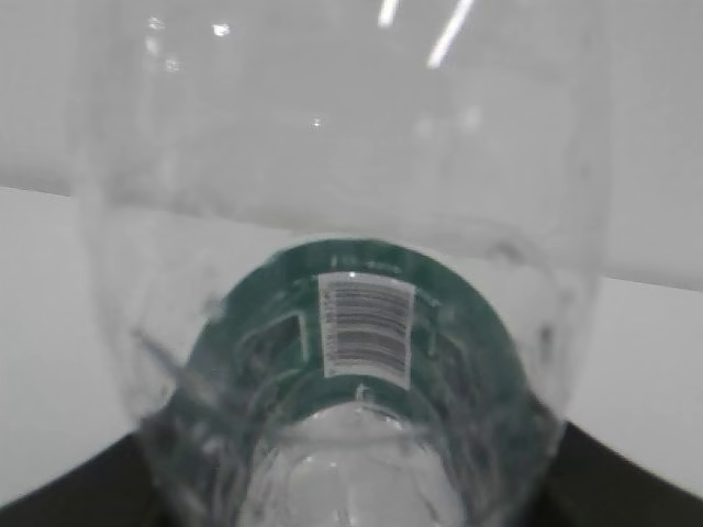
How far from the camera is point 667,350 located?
1.014 feet

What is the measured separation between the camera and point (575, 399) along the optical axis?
0.274 meters

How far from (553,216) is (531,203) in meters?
0.017

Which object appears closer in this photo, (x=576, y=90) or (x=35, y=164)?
(x=576, y=90)

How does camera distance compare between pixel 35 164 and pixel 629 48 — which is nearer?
pixel 629 48

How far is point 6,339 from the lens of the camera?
288mm

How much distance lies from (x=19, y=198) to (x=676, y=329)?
0.465 meters

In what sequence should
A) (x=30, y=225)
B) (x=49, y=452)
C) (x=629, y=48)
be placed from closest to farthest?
(x=49, y=452) < (x=629, y=48) < (x=30, y=225)

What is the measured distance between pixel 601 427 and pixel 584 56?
21.3cm

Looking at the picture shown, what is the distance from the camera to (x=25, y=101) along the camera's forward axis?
398mm

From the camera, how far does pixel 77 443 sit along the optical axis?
238 millimetres

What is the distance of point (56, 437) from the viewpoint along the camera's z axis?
0.240 m

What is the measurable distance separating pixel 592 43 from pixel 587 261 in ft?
0.459

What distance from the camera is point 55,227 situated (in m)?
0.382

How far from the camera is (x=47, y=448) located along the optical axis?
0.771 ft

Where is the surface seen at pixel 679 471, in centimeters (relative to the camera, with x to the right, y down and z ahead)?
(14.5, 10.2, 24.2)

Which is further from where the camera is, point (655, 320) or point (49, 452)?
point (655, 320)

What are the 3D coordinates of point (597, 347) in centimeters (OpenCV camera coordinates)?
(13.8, 5.9, 30.8)

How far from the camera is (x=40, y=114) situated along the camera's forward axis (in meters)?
0.402

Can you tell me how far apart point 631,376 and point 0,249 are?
0.392 metres

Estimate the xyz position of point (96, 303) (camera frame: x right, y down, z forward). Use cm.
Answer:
(-15.2, 3.5, 32.0)

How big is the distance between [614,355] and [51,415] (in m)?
0.290

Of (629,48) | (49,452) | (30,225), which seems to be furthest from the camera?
(30,225)
